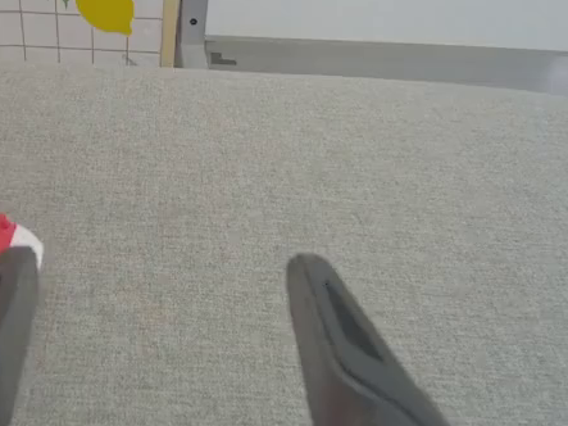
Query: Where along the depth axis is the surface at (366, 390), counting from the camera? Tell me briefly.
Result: About 8.3 centimeters.
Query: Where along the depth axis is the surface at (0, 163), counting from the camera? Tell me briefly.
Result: About 28.0 centimeters.
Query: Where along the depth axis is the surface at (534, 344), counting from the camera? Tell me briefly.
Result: About 26.0 centimeters.
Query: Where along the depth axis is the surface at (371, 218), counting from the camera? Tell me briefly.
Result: About 29.8 centimeters.
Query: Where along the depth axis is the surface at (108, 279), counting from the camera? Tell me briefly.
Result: About 23.6 centimeters.
